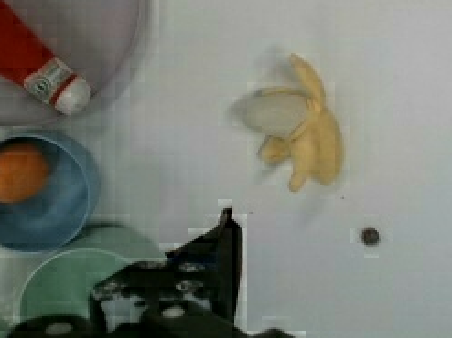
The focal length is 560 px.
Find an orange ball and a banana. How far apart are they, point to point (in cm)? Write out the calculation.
Orange ball: at (15, 174), depth ≈ 44.8 cm
Banana: at (299, 134), depth ≈ 51.3 cm
Difference in the image plane ≈ 23.2 cm
Depth difference = 51.3 − 44.8 = 6.5 cm
Straight-line distance = √(difference in the image plane² + depth difference²) = √(23.2² + 6.5²) = 24.1 cm
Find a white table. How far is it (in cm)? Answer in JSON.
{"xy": [434, 59], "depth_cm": 53.8}
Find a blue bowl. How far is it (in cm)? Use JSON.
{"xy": [63, 203], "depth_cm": 49.8}
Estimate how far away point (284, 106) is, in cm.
52.3
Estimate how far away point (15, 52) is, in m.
0.43
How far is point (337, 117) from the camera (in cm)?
53.5
